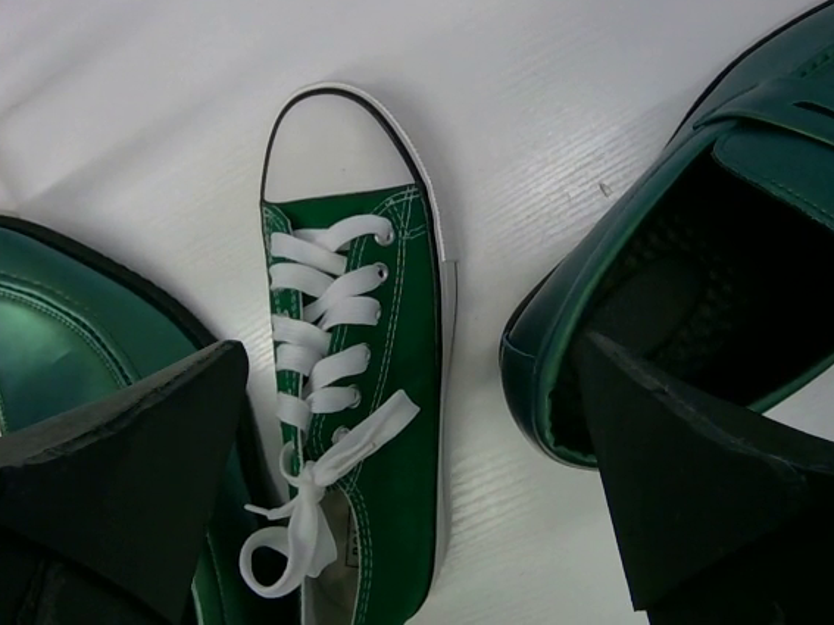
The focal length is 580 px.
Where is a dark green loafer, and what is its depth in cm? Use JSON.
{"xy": [743, 265], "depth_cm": 23.6}
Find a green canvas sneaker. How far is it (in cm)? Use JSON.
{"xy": [361, 263], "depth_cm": 24.7}
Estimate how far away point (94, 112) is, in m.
0.323
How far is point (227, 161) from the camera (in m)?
0.310
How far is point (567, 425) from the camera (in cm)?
18.5
